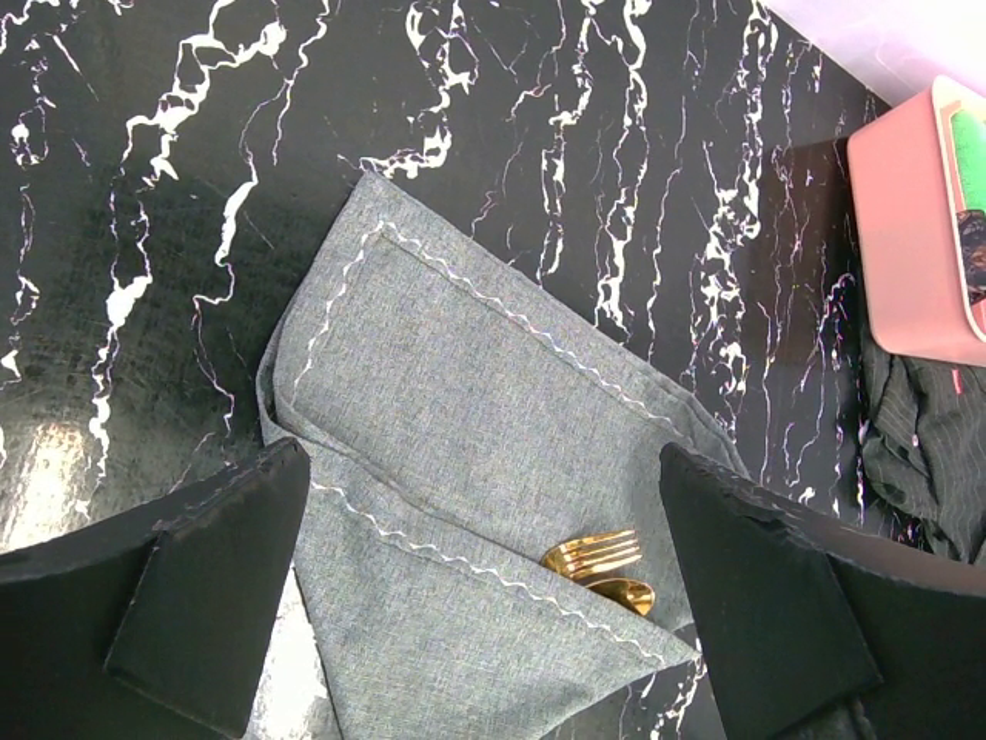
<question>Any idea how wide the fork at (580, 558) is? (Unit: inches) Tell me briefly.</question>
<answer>About 1.0 in, judging by the image.</answer>
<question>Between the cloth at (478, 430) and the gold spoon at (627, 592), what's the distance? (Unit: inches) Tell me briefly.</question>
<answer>Around 6.0 in, point to point.</answer>
